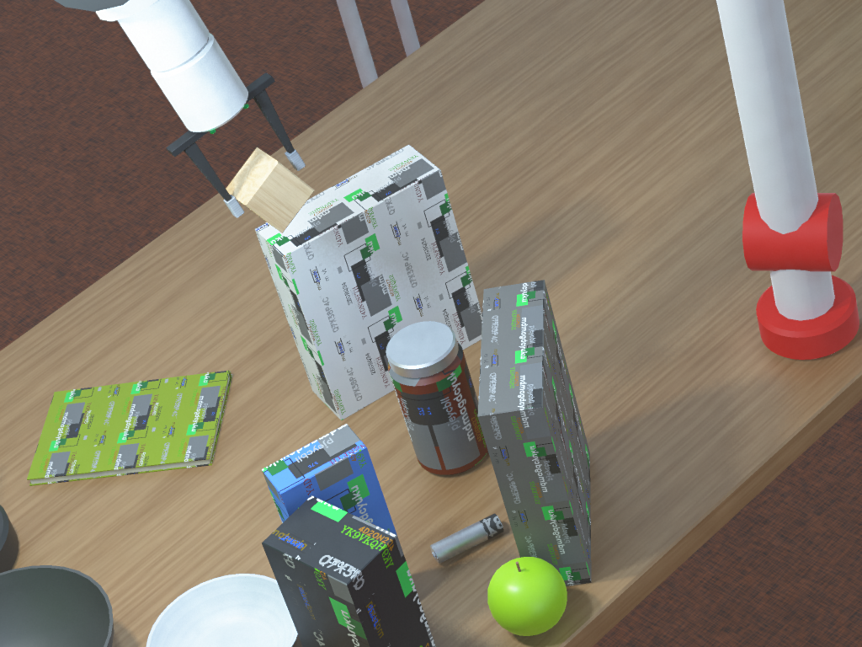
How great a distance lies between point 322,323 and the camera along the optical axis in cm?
213.8

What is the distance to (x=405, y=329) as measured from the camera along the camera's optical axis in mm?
2068

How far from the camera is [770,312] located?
2.124 meters

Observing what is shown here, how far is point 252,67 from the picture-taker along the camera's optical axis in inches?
167.10

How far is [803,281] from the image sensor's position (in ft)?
6.814

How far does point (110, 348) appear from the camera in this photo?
2.381m

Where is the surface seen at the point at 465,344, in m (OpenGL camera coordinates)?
(0.033, -0.021, -2.241)

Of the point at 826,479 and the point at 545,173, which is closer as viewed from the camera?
the point at 545,173

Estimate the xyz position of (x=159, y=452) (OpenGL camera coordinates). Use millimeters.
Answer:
(-262, -125, -2219)

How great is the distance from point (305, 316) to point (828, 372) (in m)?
0.483

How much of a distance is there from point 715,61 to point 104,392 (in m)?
0.764

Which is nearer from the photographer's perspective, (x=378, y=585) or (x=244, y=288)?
(x=378, y=585)

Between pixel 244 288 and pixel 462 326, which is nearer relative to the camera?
pixel 462 326

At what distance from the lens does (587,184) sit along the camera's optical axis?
7.888ft

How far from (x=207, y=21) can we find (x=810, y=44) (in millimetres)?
2106

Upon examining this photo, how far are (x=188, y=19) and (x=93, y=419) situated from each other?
1.970 ft

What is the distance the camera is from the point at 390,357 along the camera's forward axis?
2.043 metres
